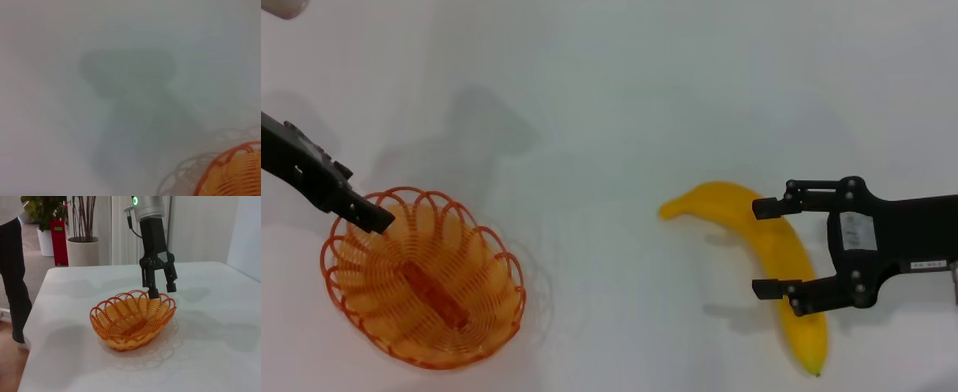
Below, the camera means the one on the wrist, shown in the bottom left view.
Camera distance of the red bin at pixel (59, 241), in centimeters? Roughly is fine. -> Around 254 cm
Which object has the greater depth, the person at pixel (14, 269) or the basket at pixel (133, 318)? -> The person
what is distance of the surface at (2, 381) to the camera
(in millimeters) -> Around 1195 mm
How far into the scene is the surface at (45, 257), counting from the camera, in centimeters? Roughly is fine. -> Around 294 cm
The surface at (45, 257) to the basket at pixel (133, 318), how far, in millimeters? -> Around 2722 mm
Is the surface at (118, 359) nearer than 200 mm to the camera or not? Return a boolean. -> False
